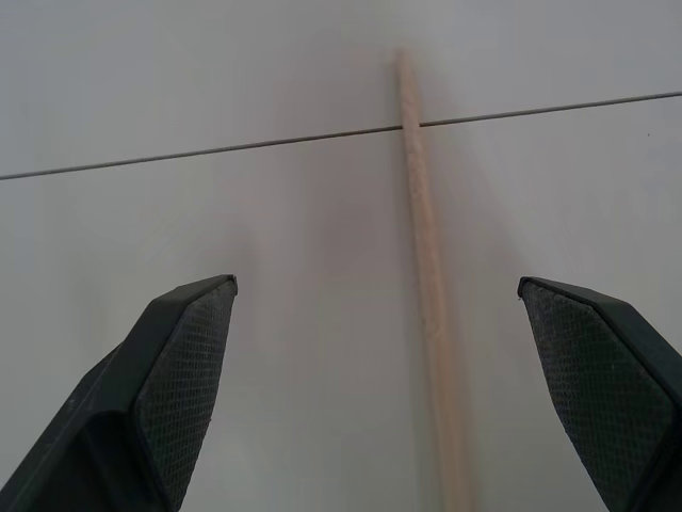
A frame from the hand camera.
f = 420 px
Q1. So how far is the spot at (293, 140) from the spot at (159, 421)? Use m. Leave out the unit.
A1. 0.103

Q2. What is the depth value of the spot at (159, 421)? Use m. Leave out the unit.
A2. 0.062

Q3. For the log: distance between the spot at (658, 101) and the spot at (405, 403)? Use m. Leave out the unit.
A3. 0.142

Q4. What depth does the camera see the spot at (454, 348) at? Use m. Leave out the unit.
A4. 0.125

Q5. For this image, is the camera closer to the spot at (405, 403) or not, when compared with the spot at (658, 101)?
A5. Yes.

